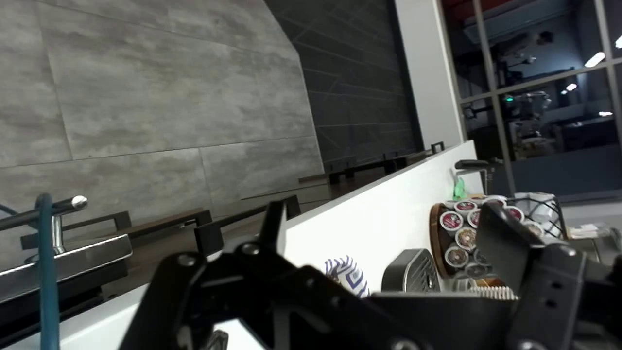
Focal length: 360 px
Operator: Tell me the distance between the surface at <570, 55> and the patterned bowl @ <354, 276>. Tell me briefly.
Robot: Around 13.3 feet.
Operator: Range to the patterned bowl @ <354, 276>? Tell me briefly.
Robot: The depth is 1.4 feet.
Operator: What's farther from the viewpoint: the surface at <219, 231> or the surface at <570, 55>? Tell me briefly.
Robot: Looks like the surface at <570, 55>.
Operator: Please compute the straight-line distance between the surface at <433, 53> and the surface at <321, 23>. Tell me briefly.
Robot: ~5.5 feet
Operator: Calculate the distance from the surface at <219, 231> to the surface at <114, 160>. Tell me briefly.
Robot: 2.7 feet
